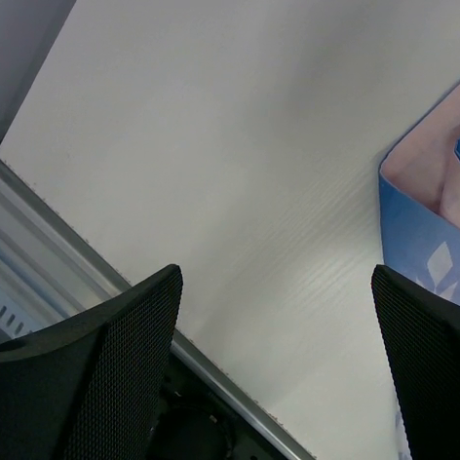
Relative to the end effector, the pink cloth located at (423, 167) falls on the right.
The camera is separated from the pink cloth located at (423, 167) by 0.235 metres.
